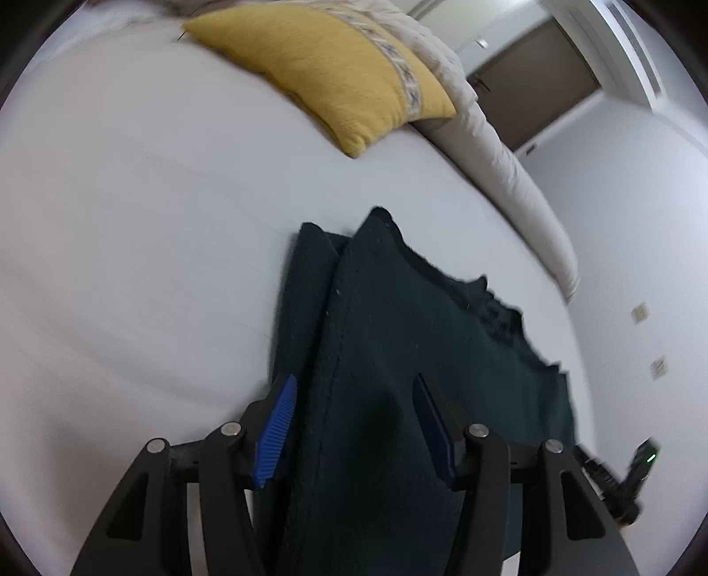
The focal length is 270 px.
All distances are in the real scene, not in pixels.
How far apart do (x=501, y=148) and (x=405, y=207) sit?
0.44 meters

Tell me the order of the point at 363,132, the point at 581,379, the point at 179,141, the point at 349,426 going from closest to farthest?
the point at 349,426 → the point at 179,141 → the point at 363,132 → the point at 581,379

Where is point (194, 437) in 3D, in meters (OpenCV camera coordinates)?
(-0.065, 0.054, 0.085)

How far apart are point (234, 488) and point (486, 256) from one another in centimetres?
42.5

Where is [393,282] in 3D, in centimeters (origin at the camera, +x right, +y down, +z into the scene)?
(2.6, -1.4, 17.9)

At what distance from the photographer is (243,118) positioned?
0.19 meters

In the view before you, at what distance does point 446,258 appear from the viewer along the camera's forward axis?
28.9cm

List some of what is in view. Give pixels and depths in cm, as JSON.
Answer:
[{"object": "yellow pillow", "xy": [336, 71], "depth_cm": 23.3}]

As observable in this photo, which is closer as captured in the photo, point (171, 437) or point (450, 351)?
point (171, 437)

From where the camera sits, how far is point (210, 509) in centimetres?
4.2

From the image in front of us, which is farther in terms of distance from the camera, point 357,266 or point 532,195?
point 532,195

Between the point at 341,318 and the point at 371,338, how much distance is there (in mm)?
21

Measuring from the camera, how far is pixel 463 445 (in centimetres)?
6.9

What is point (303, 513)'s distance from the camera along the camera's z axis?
8.6 cm

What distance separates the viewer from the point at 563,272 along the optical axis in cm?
66.8

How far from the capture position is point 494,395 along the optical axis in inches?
7.95

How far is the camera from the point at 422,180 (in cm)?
36.9

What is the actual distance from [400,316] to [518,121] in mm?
2600
